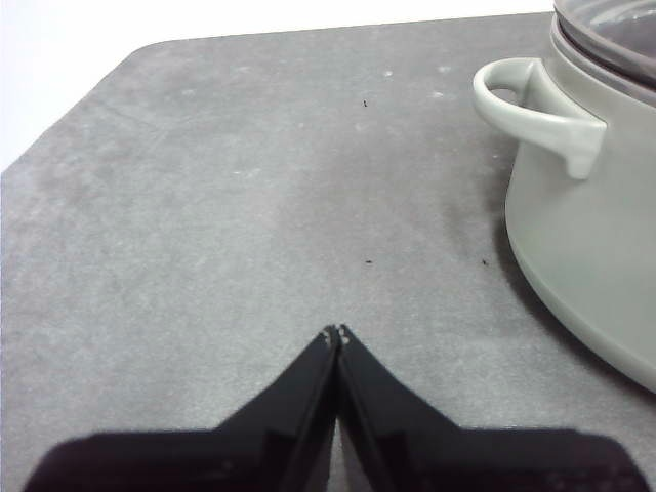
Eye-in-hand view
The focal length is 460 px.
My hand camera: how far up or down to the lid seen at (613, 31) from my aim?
0.093m up
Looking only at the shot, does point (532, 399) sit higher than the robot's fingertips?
no
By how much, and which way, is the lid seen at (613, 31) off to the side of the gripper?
0.154m to the right
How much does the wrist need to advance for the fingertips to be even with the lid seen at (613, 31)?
0.169m
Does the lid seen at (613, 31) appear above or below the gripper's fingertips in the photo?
above
